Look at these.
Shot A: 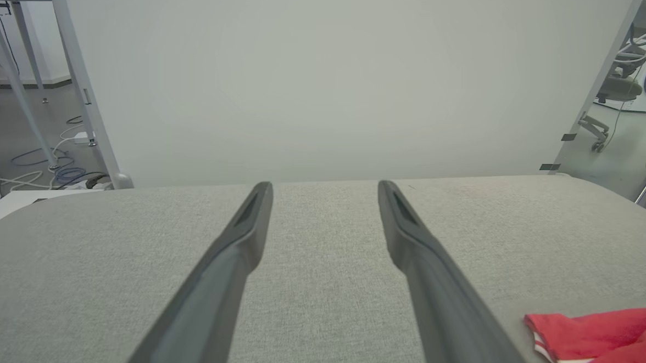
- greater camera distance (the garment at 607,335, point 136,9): Point 136,9
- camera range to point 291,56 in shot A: 54 centimeters
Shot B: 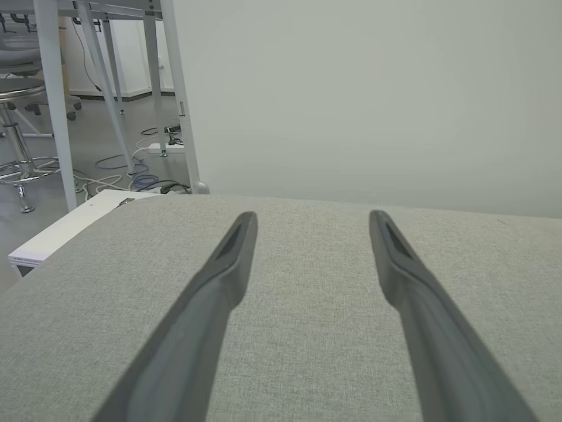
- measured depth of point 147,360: 6 centimeters
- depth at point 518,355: 23 centimeters
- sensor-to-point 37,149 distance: 180 centimeters
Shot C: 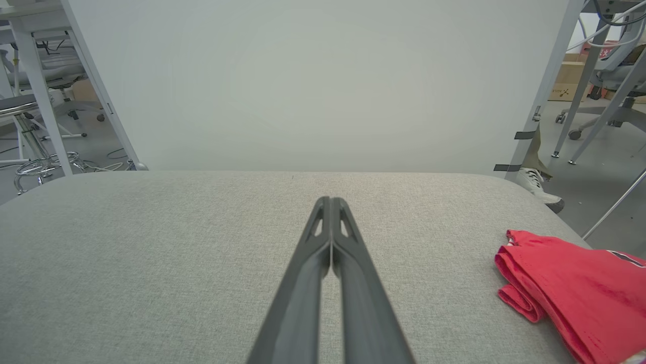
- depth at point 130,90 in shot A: 55 centimeters
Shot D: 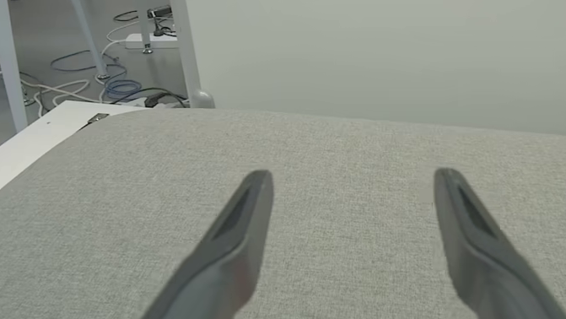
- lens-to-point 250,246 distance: 8 centimeters
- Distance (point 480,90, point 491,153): 28 centimeters
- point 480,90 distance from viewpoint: 63 centimeters
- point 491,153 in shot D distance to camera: 39 centimeters
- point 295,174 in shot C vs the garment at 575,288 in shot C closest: The garment at 575,288 in shot C
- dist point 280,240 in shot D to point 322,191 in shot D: 7 centimeters
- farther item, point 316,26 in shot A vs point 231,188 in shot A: Point 316,26 in shot A
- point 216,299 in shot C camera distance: 27 centimeters
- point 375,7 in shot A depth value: 51 centimeters
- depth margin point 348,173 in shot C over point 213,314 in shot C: 26 centimeters
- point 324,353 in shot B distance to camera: 24 centimeters
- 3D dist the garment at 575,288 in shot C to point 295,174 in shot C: 43 centimeters
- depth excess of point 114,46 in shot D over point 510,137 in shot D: 133 centimeters
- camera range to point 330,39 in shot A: 53 centimeters
